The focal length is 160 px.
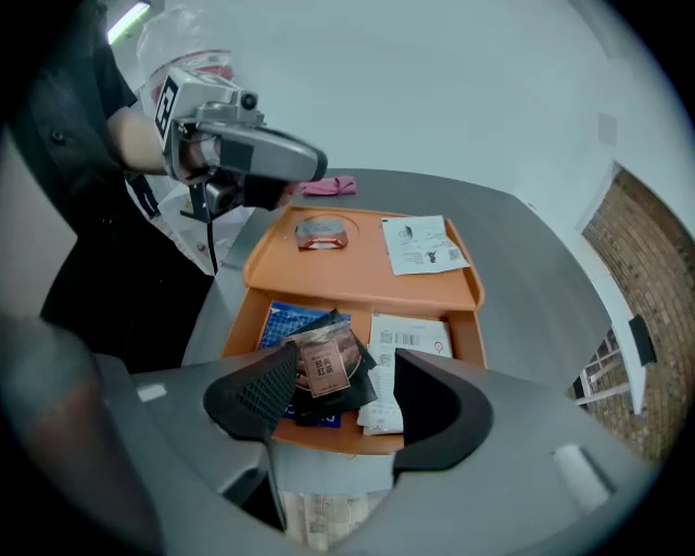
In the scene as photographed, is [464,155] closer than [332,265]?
No

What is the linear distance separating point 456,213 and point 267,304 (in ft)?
1.620

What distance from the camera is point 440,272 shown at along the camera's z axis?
0.157 meters

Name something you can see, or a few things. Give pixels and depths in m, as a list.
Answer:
- brown label (324, 364): 0.152 m
- white packet (424, 244): 0.174 m
- small dark packet (315, 408): 0.126 m
- blue packet (285, 323): 0.179 m

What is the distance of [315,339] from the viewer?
168 millimetres

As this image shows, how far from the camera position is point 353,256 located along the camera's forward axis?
0.178m

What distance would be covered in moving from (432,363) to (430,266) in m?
0.119

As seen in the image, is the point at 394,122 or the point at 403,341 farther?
the point at 394,122

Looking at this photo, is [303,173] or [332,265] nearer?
[303,173]

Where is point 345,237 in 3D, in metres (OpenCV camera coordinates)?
(-0.001, -0.041, 0.193)

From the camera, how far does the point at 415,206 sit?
15.66 inches

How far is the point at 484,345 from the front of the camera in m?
0.174

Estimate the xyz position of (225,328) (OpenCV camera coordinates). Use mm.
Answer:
(-164, 76, 186)

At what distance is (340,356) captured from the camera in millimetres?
158

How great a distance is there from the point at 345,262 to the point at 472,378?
0.478 ft

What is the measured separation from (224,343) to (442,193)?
2.169 feet

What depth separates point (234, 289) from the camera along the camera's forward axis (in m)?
0.227

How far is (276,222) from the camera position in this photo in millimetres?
198
